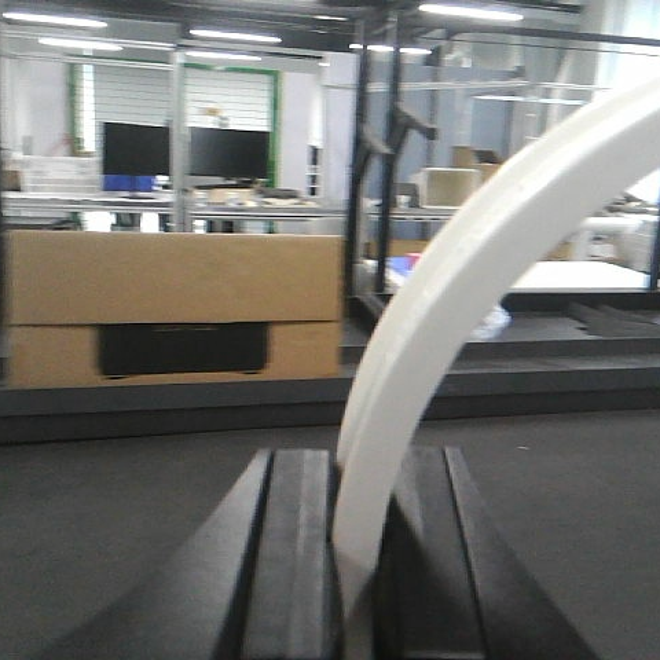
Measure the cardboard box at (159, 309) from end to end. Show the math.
Physical span ≈ 45.1 cm
Edges: (6, 309), (340, 309)
Span in the image = 340 - 6 = 334 px
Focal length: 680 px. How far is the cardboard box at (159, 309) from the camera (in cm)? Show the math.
Depth = focal length * physical span / span in the image = 680 * 45.1 / 334 = 91.8 cm
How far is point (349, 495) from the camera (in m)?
0.082
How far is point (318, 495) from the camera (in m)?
0.090
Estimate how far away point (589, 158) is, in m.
0.076
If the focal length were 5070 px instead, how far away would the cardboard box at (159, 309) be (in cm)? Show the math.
Depth = focal length * physical span / span in the image = 5070 * 45.1 / 334 = 684.6 cm
